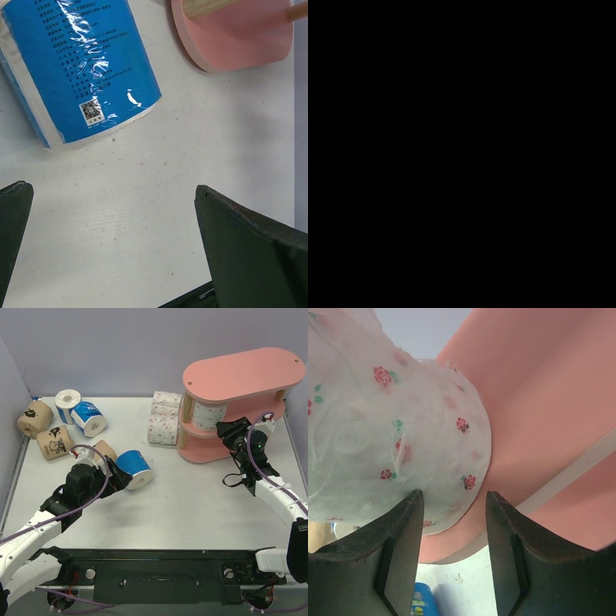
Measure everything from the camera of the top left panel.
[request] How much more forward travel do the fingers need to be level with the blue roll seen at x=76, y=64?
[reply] About 7.6 cm.
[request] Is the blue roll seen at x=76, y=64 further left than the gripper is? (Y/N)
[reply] Y
